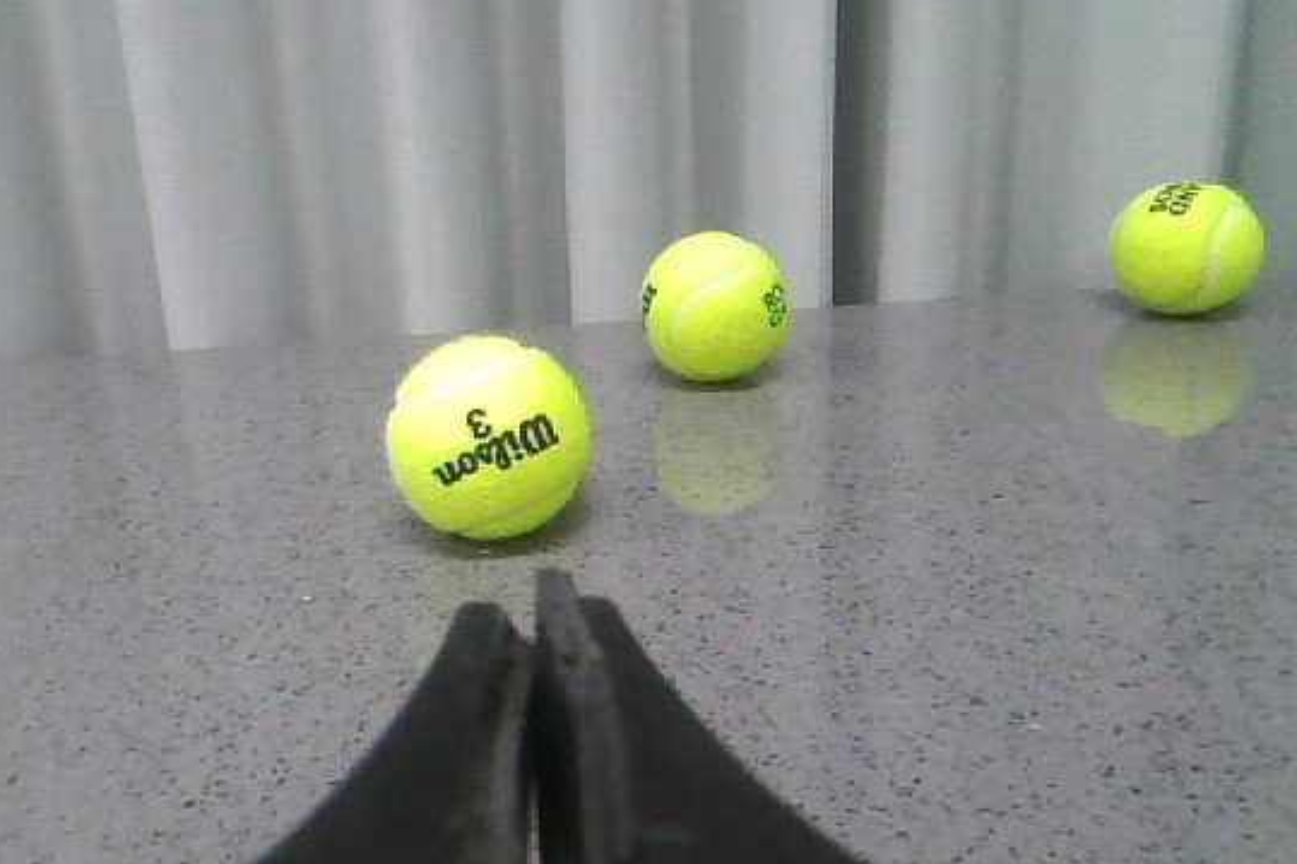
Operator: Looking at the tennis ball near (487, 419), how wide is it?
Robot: 65 millimeters
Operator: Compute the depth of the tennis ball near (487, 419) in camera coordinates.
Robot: 365 millimeters
